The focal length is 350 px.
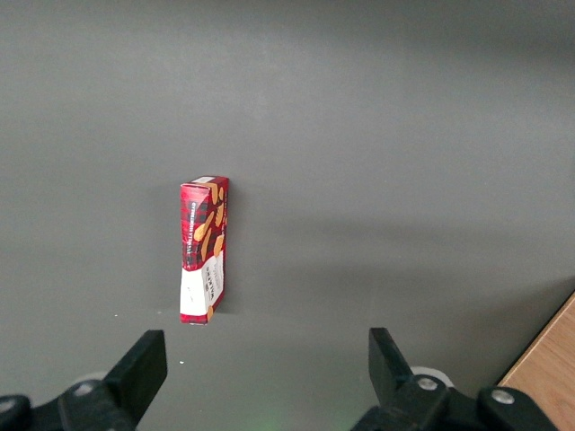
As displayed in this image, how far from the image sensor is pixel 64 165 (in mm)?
527

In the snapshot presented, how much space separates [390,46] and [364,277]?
0.35 metres

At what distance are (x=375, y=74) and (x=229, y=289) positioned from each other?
1.314 ft

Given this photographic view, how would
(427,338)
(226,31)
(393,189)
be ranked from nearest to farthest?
(226,31)
(393,189)
(427,338)

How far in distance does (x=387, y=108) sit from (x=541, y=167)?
0.25 m

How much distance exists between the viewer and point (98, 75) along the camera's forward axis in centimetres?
49.6

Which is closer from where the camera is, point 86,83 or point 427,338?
point 86,83

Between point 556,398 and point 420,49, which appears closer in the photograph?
point 420,49

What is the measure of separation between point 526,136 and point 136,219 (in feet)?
1.98

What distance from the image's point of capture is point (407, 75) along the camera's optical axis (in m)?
0.49

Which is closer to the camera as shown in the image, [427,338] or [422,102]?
[422,102]

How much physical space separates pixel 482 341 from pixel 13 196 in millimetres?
805

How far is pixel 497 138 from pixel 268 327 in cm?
46.7

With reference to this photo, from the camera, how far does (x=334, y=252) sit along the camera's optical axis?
561mm

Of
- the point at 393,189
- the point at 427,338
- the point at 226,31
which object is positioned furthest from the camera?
the point at 427,338

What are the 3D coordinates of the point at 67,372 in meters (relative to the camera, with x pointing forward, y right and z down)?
(0.640, -0.411, 0.281)

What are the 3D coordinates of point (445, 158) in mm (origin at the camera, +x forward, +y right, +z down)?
(519, 232, -92)

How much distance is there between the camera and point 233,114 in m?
0.51

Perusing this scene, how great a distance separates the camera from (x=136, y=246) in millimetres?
557

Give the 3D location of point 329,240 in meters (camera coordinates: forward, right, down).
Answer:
(0.556, 0.062, 0.032)

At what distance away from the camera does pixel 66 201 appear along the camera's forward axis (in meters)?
0.54

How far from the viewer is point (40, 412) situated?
9.5cm

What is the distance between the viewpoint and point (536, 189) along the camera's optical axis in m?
0.53
